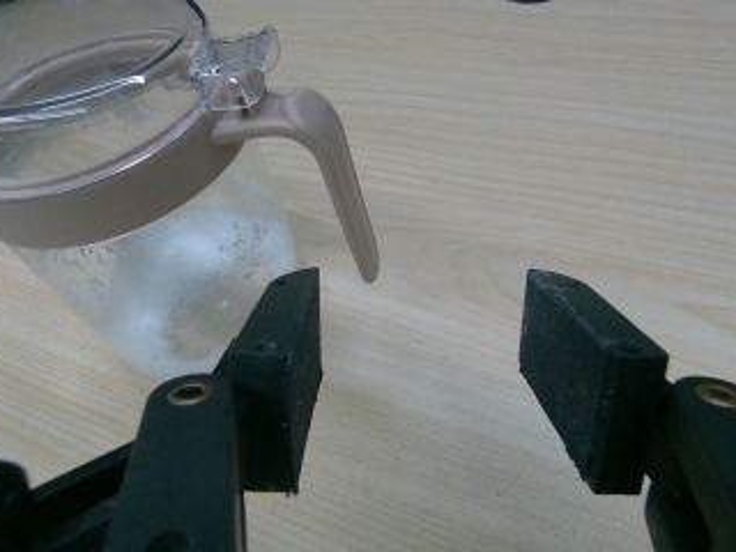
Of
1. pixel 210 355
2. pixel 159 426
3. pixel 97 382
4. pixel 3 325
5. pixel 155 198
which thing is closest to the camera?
pixel 159 426

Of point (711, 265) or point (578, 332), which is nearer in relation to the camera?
point (578, 332)

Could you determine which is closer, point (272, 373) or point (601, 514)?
point (272, 373)

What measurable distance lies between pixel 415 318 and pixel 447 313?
0.012 meters

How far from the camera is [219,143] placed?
130mm

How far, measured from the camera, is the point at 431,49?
31.3 cm

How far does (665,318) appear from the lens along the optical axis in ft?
0.557

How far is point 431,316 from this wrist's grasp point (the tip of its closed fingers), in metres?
0.074

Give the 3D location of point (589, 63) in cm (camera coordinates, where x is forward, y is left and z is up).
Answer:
(27.9, -12.6, 12.0)

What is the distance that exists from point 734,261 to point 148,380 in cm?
22.0

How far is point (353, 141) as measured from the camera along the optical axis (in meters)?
0.262

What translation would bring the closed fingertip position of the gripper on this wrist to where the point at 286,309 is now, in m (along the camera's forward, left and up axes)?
(-0.028, 0.025, 0.001)

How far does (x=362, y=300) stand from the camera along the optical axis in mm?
194

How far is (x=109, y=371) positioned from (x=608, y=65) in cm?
29.0

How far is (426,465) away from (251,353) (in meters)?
0.099

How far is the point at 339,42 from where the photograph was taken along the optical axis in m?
0.337

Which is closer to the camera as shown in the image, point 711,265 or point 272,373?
point 272,373

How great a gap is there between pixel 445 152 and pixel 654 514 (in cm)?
20.0

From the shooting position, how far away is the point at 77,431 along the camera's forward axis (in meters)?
0.175

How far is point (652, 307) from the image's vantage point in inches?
6.81

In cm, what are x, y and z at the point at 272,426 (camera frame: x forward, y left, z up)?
(7.2, 1.4, -2.2)

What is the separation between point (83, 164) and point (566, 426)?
11.8cm

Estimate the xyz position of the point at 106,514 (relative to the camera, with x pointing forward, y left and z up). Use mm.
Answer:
(62, 32, -30)

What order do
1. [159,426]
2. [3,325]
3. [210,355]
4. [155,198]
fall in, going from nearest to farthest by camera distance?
[159,426] → [155,198] → [210,355] → [3,325]

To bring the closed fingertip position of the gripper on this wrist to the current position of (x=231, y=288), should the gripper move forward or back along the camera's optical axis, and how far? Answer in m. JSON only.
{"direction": "forward", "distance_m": 0.043}

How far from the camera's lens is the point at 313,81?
1.012 ft

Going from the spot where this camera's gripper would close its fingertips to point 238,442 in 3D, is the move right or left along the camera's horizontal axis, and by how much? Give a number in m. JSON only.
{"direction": "left", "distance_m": 0.027}
